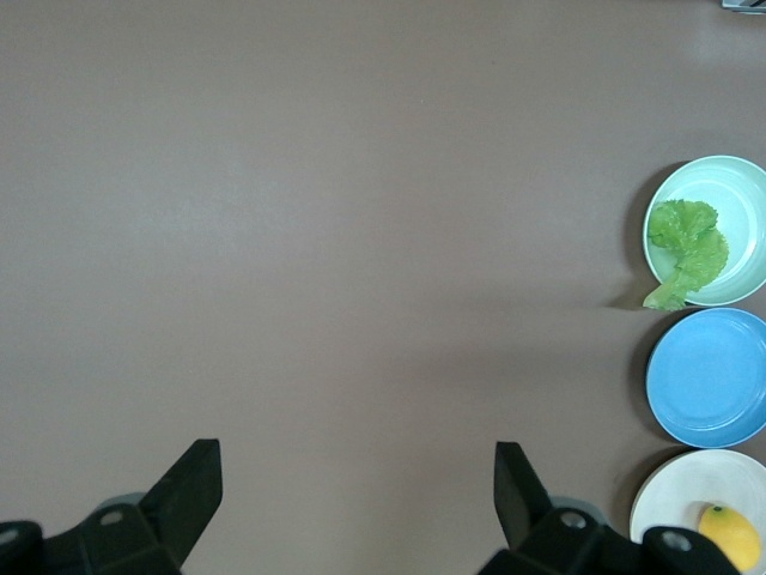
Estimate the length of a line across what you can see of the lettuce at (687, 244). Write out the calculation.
Physical span ≈ 14.0 cm
Opposite edges: (684, 306), (690, 202)
Span in the image = √((690 - 684)² + (306 - 202)²) = 104 px
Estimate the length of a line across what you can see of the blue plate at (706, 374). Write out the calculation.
Physical span ≈ 19.7 cm
Opposite edges: (706, 309), (706, 447)
Span in the image = 447 - 309 = 138 px
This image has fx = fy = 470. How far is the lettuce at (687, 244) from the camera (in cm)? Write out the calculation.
Distance = focal length · physical span / span in the image = 470 · 14.0 / 104 = 63.3 cm
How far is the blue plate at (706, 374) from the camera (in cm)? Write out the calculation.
Distance = focal length · physical span / span in the image = 470 · 19.7 / 138 = 67.1 cm
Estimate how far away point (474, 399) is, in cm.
64.7
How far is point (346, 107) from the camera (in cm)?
60.1
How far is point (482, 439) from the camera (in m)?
0.654
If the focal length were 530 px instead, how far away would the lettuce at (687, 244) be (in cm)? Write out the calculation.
Distance = focal length · physical span / span in the image = 530 · 14.0 / 104 = 71.3 cm
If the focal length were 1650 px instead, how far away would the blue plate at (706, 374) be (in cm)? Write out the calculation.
Distance = focal length · physical span / span in the image = 1650 · 19.7 / 138 = 235.5 cm
